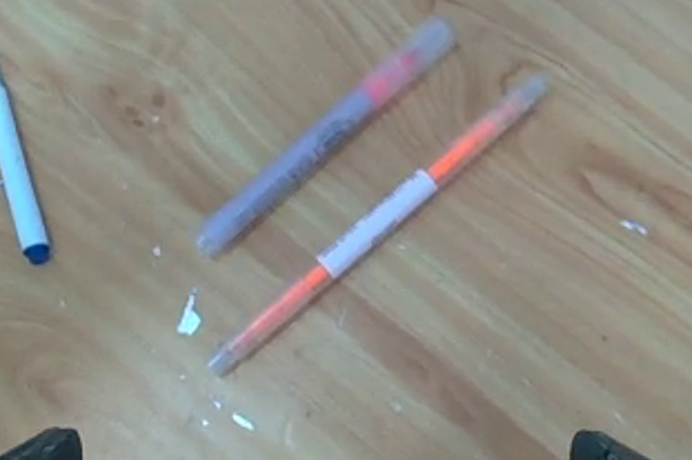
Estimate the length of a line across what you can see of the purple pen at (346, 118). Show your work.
True size ~ 12.0 cm
Edge pixels: (201, 250), (448, 26)
Size in pixels = sqrt((448 - 201)**2 + (250 - 26)**2) = 333 px
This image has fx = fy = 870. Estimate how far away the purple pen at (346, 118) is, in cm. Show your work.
Depth = focal length * true size / size in pixels = 870 * 12.0 / 333 = 31.4 cm
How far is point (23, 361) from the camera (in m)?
0.317
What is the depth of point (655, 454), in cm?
28.8
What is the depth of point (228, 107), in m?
0.323
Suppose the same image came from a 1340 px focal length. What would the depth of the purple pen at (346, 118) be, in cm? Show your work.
Depth = focal length * true size / size in pixels = 1340 * 12.0 / 333 = 48.3 cm
